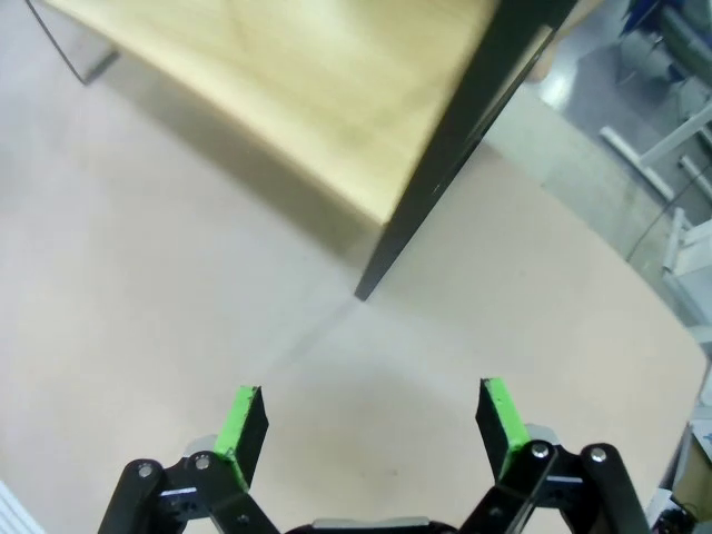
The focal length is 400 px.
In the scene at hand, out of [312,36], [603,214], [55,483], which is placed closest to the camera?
[312,36]

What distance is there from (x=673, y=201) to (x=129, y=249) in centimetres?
206.3

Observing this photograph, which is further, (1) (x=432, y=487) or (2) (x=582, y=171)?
(2) (x=582, y=171)

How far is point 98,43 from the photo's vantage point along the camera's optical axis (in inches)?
14.46

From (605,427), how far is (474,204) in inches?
10.29

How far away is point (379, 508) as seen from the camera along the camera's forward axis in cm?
29.6

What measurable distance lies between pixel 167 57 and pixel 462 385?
0.32 metres

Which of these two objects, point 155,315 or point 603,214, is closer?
point 155,315

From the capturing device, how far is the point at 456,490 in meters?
0.30

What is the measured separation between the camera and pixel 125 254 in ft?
1.05

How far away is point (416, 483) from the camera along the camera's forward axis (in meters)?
0.30

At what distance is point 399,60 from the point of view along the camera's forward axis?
196 mm

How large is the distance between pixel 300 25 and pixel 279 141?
0.08 meters

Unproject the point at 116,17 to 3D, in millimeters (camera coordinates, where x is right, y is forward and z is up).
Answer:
(-159, 190, 171)

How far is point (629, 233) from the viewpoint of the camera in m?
1.36

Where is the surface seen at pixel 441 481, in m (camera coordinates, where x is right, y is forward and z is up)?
(0.072, 0.305, -0.174)

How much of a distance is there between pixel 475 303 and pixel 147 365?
0.950 feet

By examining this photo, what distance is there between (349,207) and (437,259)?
17.8 centimetres

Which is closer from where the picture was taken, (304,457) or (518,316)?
(304,457)

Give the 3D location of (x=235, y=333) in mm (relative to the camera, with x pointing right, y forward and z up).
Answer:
(-99, 317, -47)

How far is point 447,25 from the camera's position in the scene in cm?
20.5

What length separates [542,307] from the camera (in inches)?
13.60

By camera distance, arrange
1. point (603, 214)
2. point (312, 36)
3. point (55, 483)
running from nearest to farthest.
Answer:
point (312, 36)
point (55, 483)
point (603, 214)
